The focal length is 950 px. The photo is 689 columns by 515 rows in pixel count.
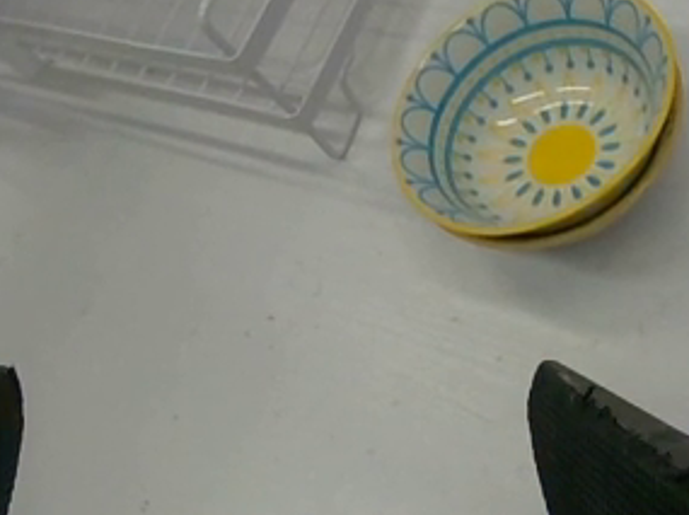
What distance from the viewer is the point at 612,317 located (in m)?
0.413

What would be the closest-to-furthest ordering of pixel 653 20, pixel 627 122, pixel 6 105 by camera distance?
pixel 653 20
pixel 627 122
pixel 6 105

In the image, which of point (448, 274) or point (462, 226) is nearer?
point (462, 226)

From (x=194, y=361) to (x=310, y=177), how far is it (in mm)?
117

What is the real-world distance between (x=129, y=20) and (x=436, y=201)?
1.103ft

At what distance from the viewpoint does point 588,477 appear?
12.4 cm

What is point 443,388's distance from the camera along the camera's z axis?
1.429 ft

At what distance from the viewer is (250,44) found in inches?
16.96

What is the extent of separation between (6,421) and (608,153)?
33.0cm

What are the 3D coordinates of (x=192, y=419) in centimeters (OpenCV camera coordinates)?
(-8.0, 8.4, 49.3)

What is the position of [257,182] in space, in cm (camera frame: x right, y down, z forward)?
(-5.0, -4.2, 53.5)

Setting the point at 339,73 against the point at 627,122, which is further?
the point at 339,73

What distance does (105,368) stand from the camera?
53.4cm

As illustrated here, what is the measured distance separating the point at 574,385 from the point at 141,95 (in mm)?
519

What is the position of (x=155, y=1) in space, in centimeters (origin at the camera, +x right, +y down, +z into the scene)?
(-12.9, -17.5, 64.2)

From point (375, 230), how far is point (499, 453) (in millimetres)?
132

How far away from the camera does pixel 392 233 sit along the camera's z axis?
480 millimetres

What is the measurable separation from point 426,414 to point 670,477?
0.339 m

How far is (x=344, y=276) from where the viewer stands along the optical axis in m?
0.483

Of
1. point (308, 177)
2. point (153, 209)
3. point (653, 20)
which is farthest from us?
point (153, 209)

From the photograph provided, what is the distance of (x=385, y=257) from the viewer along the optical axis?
1.565ft

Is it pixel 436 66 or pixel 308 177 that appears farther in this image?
pixel 308 177

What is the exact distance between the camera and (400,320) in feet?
1.508
